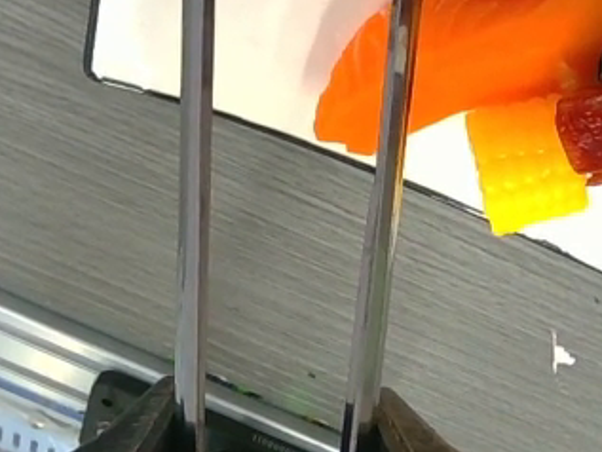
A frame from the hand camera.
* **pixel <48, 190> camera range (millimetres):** 300
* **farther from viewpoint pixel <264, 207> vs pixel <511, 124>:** pixel <264, 207>
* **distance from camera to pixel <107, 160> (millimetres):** 284
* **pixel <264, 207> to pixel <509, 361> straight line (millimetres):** 117
